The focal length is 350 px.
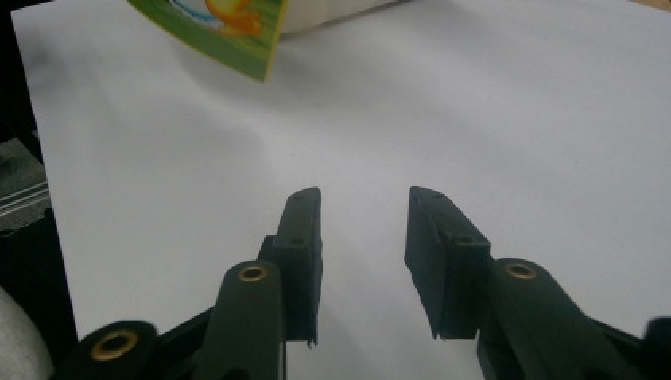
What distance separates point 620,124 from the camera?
217 millimetres

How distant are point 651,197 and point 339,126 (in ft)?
0.567

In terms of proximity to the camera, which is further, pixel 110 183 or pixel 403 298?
pixel 110 183

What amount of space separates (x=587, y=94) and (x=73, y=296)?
0.324 metres

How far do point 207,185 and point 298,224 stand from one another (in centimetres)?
12.7

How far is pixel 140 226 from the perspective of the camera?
0.175 metres

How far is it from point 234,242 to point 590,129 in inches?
8.76

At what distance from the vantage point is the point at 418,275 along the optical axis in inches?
3.59

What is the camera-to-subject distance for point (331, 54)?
0.286m

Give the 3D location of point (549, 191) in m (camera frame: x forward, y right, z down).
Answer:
(0.182, 0.113, 0.001)

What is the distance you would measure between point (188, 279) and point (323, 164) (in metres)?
0.093

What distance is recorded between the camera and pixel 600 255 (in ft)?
0.515

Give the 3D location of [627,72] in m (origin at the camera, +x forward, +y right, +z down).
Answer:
(0.257, 0.218, -0.088)

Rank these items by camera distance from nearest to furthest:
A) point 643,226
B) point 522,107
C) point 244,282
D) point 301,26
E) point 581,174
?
1. point 244,282
2. point 643,226
3. point 581,174
4. point 522,107
5. point 301,26

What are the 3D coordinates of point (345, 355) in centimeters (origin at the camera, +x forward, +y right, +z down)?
(13.2, 0.4, 6.3)

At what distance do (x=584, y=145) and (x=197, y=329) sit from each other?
23.0cm

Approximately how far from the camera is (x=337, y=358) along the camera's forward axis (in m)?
0.131

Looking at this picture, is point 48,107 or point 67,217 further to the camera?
point 48,107

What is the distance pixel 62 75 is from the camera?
274mm

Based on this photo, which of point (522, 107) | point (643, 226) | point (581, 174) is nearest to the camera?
point (643, 226)

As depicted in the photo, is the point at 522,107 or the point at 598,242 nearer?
the point at 598,242

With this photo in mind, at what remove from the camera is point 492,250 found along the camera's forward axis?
0.525 feet

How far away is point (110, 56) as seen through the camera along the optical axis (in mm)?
293
